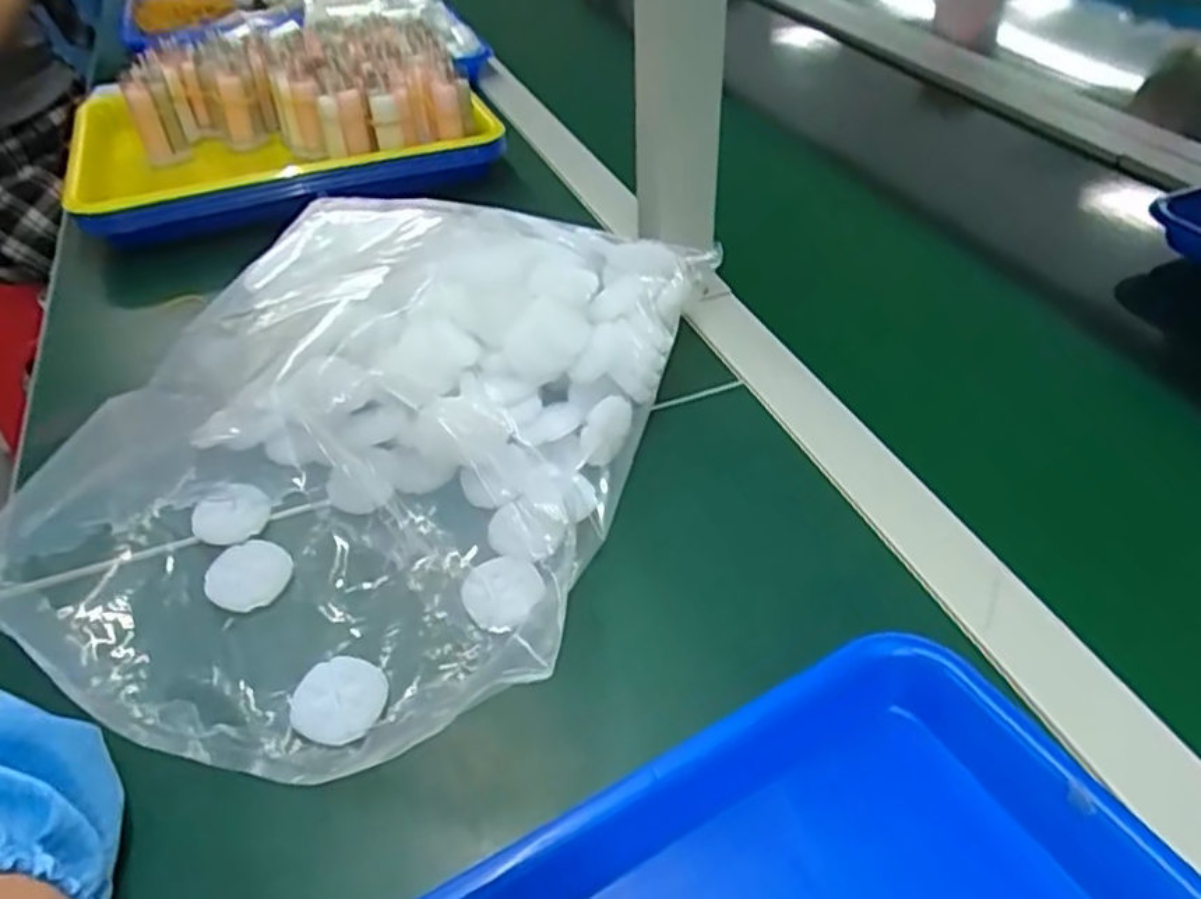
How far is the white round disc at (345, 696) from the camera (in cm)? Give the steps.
Endpoints: (289, 700), (388, 699)
Real size: about 4.0 cm
Apparent size = sqrt((388 - 289)^2 + (700 - 699)^2) = 99 px
Focal length: about 830 px
Distance = focal length * real size / apparent size = 830 * 4.0 / 99 = 33.5 cm
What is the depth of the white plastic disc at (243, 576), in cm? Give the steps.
Endpoints: (204, 575), (292, 575)
Real size: about 4.1 cm
Apparent size = 292 - 204 = 88 px
Distance = focal length * real size / apparent size = 830 * 4.1 / 88 = 38.7 cm
